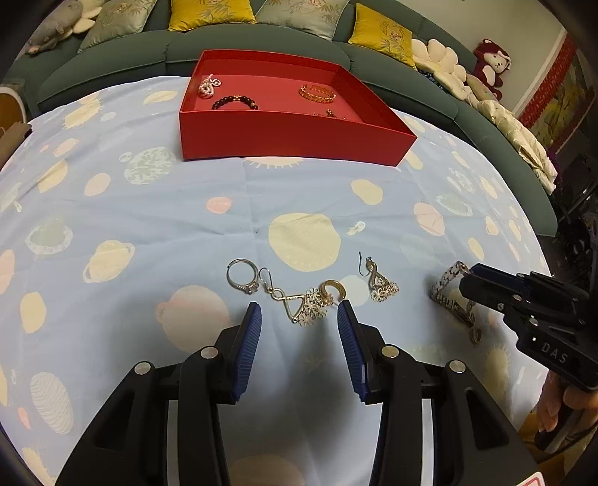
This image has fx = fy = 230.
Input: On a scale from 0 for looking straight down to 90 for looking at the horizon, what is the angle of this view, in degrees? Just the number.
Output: 34
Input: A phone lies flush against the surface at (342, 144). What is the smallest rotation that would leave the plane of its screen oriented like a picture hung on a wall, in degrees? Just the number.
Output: 1
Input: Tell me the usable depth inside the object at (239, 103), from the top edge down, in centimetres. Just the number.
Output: 4.8
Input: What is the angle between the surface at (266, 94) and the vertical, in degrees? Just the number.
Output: 89
